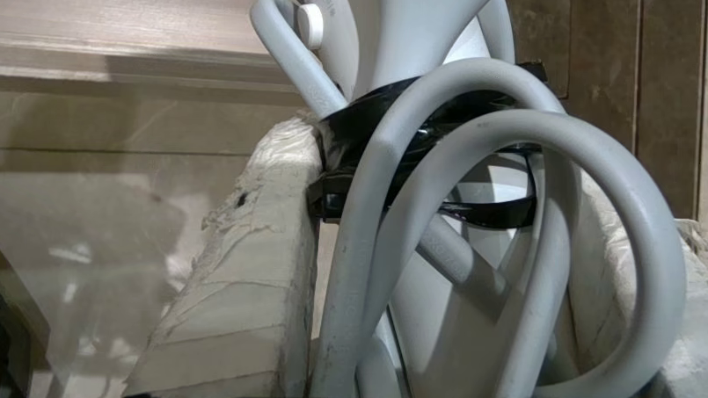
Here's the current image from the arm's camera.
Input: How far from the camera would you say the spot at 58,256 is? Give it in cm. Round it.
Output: 74 centimeters
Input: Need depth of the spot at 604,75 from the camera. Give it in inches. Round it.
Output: 17 inches
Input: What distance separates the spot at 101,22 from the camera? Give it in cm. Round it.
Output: 52 centimeters
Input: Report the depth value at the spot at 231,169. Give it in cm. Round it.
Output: 80 centimeters
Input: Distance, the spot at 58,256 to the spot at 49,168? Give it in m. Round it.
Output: 0.11 meters
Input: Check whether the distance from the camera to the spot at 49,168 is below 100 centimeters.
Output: yes
